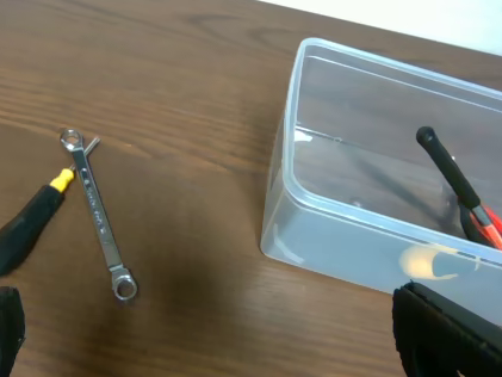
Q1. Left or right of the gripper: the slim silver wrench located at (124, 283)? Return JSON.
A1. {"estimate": "left"}

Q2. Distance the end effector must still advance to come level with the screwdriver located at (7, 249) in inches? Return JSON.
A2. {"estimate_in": 5.5}

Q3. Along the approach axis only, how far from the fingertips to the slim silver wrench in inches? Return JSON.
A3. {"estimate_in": 5.5}

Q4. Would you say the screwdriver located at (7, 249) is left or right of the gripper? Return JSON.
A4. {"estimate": "left"}

